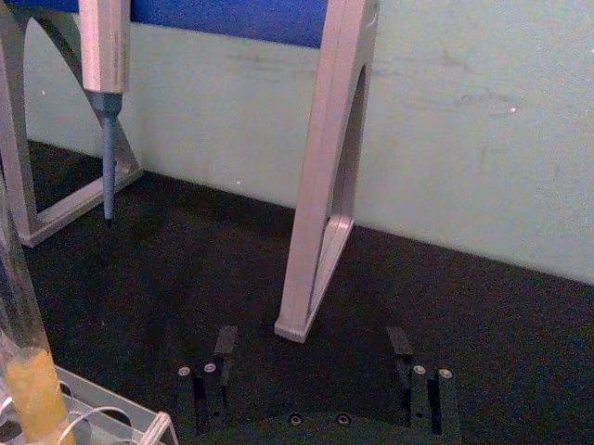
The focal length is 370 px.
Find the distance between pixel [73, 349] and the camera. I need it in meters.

Approximately 0.273m

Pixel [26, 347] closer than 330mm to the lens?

Yes

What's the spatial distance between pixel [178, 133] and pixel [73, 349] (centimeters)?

Approximately 27.1cm

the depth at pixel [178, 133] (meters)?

Approximately 0.448m

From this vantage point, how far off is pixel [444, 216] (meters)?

Approximately 0.385m

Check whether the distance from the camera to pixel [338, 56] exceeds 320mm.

No

